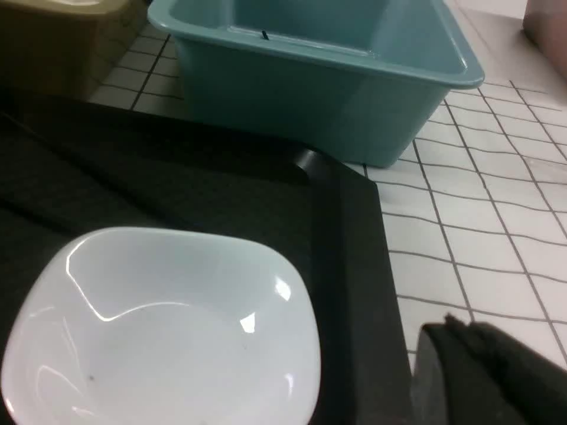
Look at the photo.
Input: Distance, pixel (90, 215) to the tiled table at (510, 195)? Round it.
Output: 0.32 m
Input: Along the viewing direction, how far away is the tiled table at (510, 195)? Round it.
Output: 0.44 m
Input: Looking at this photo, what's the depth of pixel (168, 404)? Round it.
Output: 0.23 m
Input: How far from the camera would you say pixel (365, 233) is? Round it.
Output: 0.32 m
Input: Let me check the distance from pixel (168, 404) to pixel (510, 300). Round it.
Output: 0.22 m
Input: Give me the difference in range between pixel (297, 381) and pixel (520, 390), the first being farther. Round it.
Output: 0.14 m
